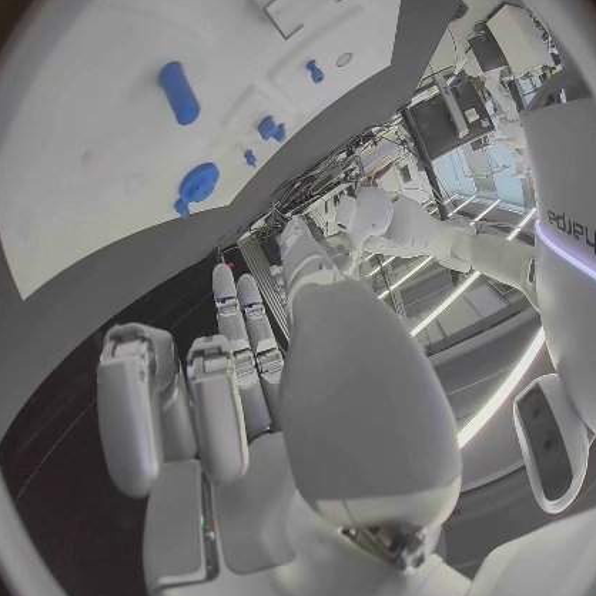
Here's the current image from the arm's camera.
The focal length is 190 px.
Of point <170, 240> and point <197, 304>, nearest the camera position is point <170, 240>.
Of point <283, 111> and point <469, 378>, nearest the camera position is point <283, 111>.
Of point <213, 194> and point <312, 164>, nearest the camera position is point <213, 194>.
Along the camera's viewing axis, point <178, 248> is 43.2 cm out.
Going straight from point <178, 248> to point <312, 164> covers 46.5 cm.
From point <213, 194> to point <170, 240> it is 12.6 cm.
